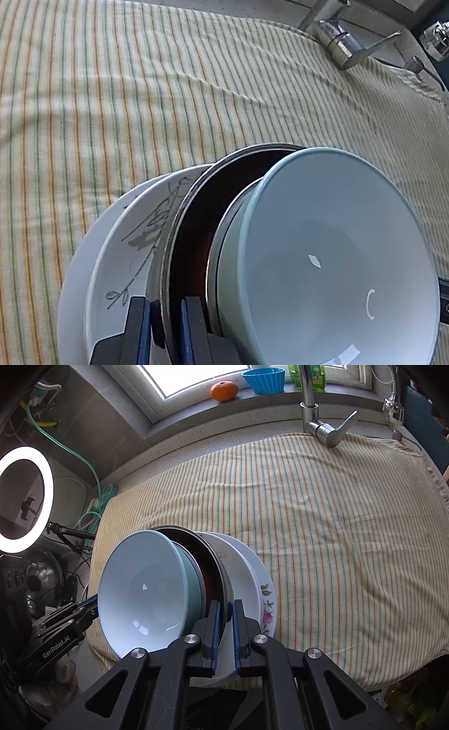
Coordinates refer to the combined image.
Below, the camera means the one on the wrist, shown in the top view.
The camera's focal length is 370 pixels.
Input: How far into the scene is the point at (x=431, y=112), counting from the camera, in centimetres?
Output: 52.4 cm
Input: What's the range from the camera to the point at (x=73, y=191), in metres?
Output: 0.218 m
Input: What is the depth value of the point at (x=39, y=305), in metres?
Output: 0.177 m
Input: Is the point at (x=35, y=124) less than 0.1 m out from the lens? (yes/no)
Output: no
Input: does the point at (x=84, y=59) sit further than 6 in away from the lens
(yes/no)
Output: yes
